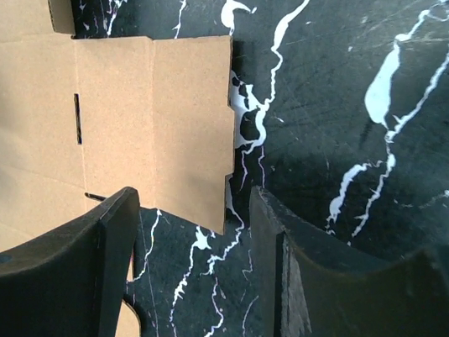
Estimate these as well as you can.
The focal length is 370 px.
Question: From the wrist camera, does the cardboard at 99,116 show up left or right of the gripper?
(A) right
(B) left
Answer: B

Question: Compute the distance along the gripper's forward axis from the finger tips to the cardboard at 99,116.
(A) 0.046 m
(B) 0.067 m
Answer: B

